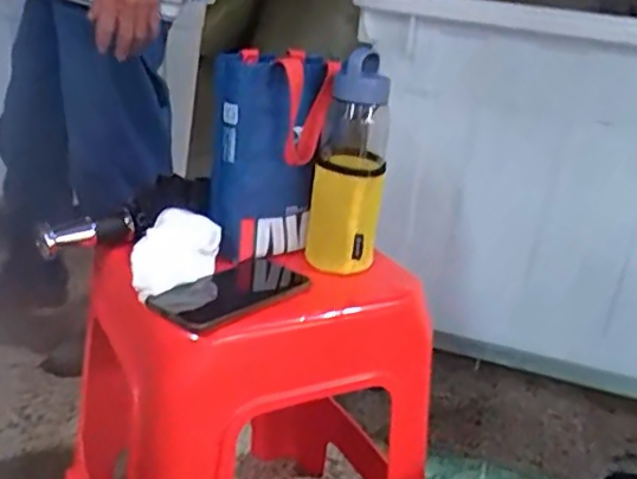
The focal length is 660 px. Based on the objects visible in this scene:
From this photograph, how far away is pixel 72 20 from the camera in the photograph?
994 millimetres

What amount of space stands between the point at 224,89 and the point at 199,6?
955mm

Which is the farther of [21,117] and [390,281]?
[21,117]

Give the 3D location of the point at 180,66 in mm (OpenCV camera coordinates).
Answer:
(-319, -398, 1522)

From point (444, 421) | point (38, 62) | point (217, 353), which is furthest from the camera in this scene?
point (444, 421)

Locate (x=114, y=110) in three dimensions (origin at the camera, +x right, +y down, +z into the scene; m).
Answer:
(-0.325, -0.204, 1.048)

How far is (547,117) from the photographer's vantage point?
1071 mm

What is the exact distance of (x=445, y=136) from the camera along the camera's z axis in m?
1.035

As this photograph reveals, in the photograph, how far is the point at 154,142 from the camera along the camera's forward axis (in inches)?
42.86

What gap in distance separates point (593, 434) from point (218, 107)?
995 mm

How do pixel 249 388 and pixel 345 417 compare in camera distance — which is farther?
pixel 345 417

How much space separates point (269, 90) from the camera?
633 millimetres

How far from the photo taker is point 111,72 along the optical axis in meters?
1.032

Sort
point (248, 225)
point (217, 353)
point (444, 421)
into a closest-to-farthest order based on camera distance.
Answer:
point (217, 353) < point (248, 225) < point (444, 421)

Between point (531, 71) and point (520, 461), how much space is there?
676 millimetres

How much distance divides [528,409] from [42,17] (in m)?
1.133

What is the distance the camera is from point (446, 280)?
115.0 centimetres

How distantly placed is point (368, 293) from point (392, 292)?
0.089ft

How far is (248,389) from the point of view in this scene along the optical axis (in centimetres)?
60.7

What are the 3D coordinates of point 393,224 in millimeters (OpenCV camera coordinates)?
(133, -26, 1168)

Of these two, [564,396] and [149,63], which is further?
[564,396]

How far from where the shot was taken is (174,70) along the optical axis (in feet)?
4.965

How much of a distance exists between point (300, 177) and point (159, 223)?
0.494 feet
